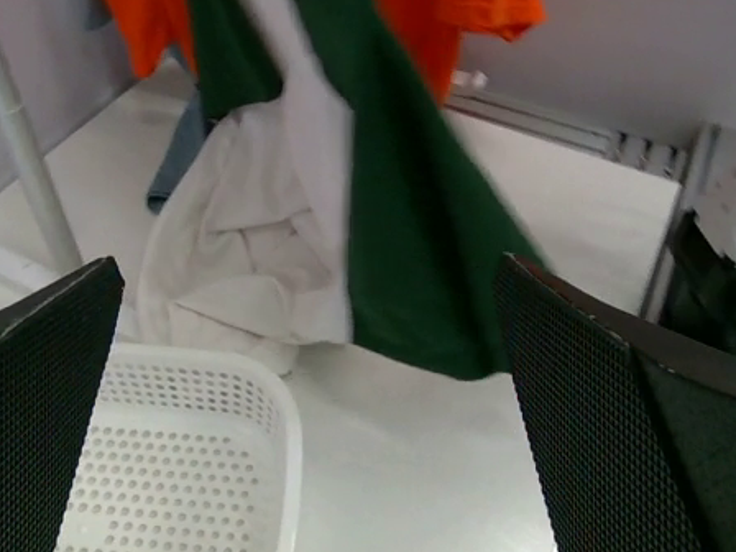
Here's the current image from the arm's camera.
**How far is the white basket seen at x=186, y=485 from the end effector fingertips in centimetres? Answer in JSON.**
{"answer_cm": 44.4}

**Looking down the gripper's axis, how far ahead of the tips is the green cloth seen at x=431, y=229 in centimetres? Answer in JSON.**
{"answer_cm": 11.3}

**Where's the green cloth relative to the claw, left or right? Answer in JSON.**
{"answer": "right"}

